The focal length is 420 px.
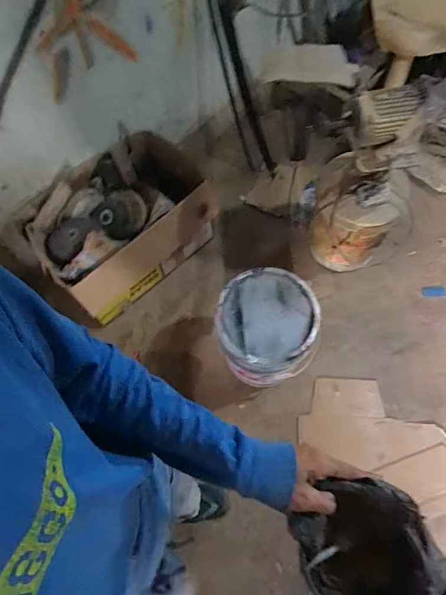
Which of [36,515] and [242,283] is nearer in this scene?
[36,515]

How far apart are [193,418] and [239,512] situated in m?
1.091

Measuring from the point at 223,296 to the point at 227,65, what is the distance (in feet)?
3.255

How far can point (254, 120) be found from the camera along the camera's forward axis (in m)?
1.864

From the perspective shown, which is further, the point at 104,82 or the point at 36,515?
the point at 104,82

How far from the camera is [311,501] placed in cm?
41.5

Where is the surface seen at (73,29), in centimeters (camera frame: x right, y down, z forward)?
(-40.6, -72.6, 113.9)

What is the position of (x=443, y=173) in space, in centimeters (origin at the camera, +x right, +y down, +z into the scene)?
(95.4, -53.6, 181.3)

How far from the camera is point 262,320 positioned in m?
1.247

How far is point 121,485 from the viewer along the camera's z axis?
0.392m

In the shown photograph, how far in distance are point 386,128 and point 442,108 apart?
0.880m

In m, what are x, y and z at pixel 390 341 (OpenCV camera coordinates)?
(0.623, 0.164, 1.565)

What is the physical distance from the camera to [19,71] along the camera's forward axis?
1172 millimetres

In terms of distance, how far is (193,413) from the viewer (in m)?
0.434

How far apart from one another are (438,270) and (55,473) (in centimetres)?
175.9

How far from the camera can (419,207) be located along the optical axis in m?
1.803

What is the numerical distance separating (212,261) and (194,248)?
0.352 feet

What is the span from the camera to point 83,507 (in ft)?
1.144

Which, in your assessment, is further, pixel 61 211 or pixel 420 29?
pixel 420 29

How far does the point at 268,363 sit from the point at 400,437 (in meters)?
0.605

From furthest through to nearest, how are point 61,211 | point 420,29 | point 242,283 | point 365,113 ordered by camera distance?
1. point 420,29
2. point 61,211
3. point 242,283
4. point 365,113

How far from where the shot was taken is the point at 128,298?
1.644 m

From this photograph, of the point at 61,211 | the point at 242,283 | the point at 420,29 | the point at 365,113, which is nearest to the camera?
the point at 365,113
